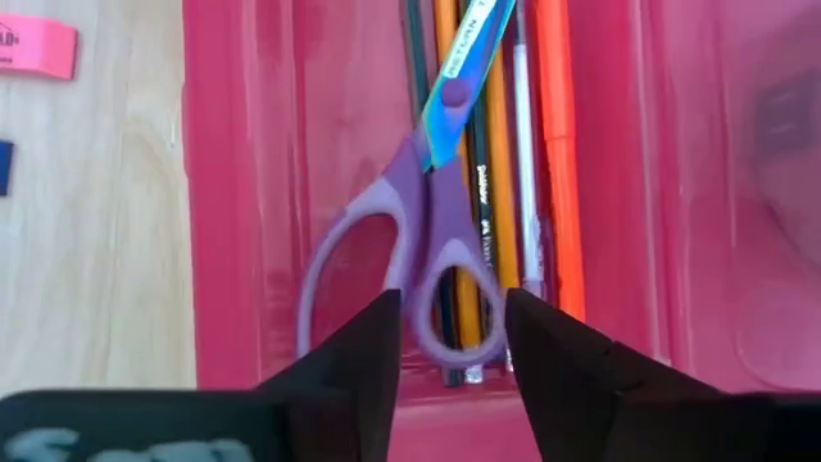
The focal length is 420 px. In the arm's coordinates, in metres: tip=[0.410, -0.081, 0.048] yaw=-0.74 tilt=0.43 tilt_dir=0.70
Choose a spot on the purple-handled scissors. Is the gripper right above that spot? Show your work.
Purple-handled scissors: pixel (423, 171)
Spot straight below the gripper: (437, 293)
Gap right in the image ~ -0.004 m
Gap up in the image ~ 0.043 m
Image right, in the arm's axes = (cos(yaw), sin(yaw)) = (cos(-0.74), sin(-0.74)) = (0.738, -0.674)
Image up, in the arm's axes = (-sin(yaw), cos(yaw)) = (0.674, 0.738)
Move = gap right * image right + gap up * image up = -0.004 * (0.738, -0.674) + 0.043 * (0.674, 0.738) = (0.026, 0.034) m
New position = tip + move = (0.410, -0.081) + (0.026, 0.034) = (0.436, -0.047) m
Length of the move = sqrt(0.026**2 + 0.034**2) = 0.043 m
Lined up (within 0.02 m)? 0.043 >= 0.02, so no
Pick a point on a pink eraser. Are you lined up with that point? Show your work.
Pink eraser: pixel (39, 40)
Spot straight below the gripper: (437, 293)
Gap right in the image ~ -0.144 m
Gap up in the image ~ 0.091 m
Image right, in the arm's axes = (cos(yaw), sin(yaw)) = (cos(-0.74), sin(-0.74)) = (0.738, -0.674)
Image up, in the arm's axes = (-sin(yaw), cos(yaw)) = (0.674, 0.738)
Move = gap right * image right + gap up * image up = -0.144 * (0.738, -0.674) + 0.091 * (0.674, 0.738) = (-0.045, 0.164) m
New position = tip + move = (0.410, -0.081) + (-0.045, 0.164) = (0.365, 0.083) m
Length of the move = sqrt((-0.045)**2 + 0.164**2) = 0.170 m
Lined up (within 0.02 m)? 0.170 >= 0.02, so no
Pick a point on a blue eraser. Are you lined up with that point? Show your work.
Blue eraser: pixel (7, 146)
Spot straight below the gripper: (437, 293)
Gap right in the image ~ -0.157 m
Gap up in the image ~ 0.053 m
Image right, in the arm's axes = (cos(yaw), sin(yaw)) = (cos(-0.74), sin(-0.74)) = (0.738, -0.674)
Image up, in the arm's axes = (-sin(yaw), cos(yaw)) = (0.674, 0.738)
Move = gap right * image right + gap up * image up = -0.157 * (0.738, -0.674) + 0.053 * (0.674, 0.738) = (-0.080, 0.145) m
New position = tip + move = (0.410, -0.081) + (-0.080, 0.145) = (0.330, 0.064) m
Length of the move = sqrt((-0.080)**2 + 0.145**2) = 0.166 m
Lined up (within 0.02 m)? 0.166 >= 0.02, so no
